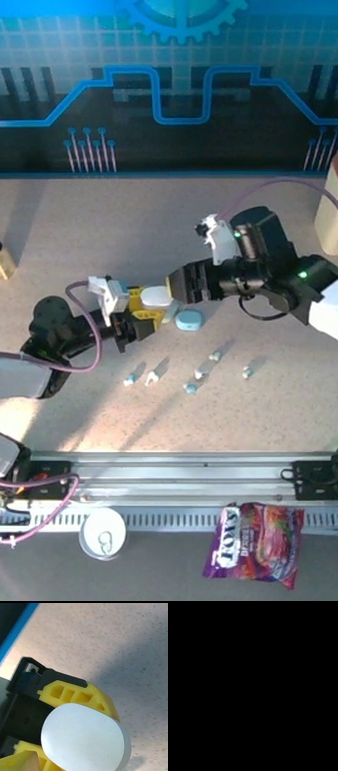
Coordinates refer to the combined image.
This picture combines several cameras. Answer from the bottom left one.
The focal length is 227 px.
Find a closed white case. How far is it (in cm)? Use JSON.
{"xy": [84, 748], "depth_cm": 13.5}
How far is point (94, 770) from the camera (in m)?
0.132
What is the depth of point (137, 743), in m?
0.341
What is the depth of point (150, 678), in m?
0.363
